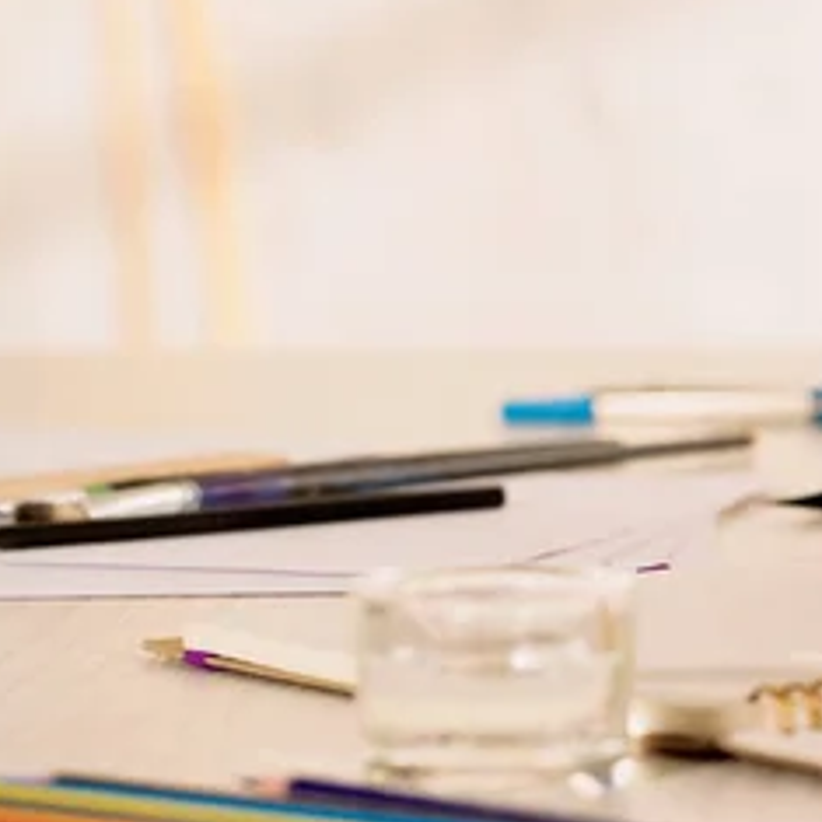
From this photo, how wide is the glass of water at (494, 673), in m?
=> 0.063
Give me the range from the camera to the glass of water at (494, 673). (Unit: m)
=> 1.034
